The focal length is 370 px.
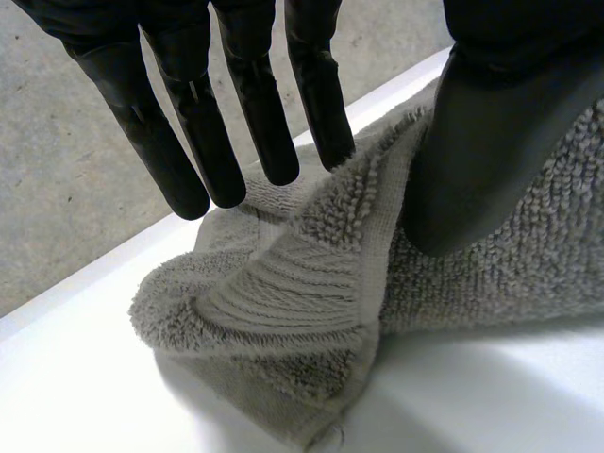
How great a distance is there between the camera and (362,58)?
796 mm

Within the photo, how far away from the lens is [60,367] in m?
0.270

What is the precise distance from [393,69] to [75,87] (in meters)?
0.639

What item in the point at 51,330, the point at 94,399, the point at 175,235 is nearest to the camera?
the point at 94,399

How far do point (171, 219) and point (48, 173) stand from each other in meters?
0.187

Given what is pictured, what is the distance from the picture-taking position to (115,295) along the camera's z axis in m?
0.357

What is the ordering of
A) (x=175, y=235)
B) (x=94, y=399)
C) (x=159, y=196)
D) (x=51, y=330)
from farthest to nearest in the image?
1. (x=159, y=196)
2. (x=175, y=235)
3. (x=51, y=330)
4. (x=94, y=399)

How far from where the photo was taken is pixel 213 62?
2.098ft

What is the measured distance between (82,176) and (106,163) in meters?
0.040

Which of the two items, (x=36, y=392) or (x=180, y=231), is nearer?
(x=36, y=392)

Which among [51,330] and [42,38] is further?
[42,38]

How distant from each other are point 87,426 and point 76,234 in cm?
46.6

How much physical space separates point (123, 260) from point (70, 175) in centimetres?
18.3

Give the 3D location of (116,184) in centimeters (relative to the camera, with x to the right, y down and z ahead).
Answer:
(-29.9, -7.3, 59.2)

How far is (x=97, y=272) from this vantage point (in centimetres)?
49.3

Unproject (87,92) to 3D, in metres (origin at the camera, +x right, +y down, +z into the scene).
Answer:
(-0.325, -0.208, 0.554)

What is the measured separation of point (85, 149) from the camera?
22.17 inches

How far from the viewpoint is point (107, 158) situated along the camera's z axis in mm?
580

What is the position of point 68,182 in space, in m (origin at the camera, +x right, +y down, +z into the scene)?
(-0.357, -0.072, 0.559)

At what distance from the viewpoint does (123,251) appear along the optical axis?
1.755ft

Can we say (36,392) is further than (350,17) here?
No

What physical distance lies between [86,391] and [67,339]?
11.8 cm

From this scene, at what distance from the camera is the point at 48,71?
0.527 meters
